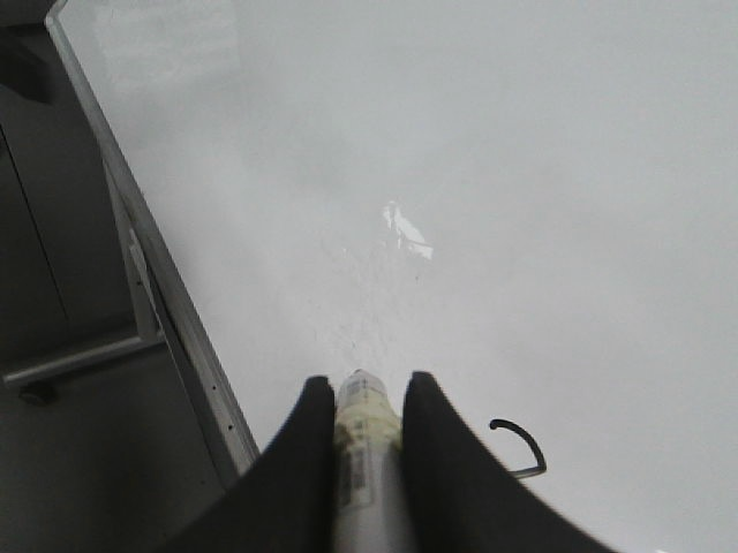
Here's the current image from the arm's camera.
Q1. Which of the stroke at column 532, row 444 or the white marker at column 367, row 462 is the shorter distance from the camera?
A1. The white marker is in front.

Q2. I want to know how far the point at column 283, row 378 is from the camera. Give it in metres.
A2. It's 0.359 m away.

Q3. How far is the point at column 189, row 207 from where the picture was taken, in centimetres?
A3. The depth is 45.3 cm.

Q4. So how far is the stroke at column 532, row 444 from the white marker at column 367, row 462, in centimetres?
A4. Best guess: 20.2 cm.

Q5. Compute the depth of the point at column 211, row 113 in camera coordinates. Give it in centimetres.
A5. It's roughly 47.2 cm from the lens.

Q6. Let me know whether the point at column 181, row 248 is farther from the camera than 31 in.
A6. No

